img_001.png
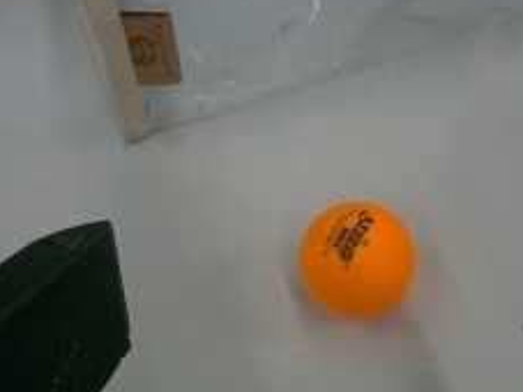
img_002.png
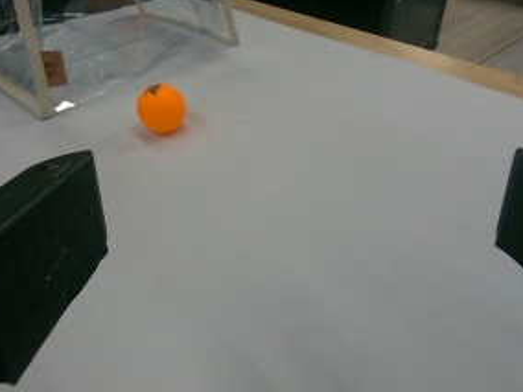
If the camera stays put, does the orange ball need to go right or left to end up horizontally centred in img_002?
Right
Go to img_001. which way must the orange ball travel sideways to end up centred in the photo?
Left
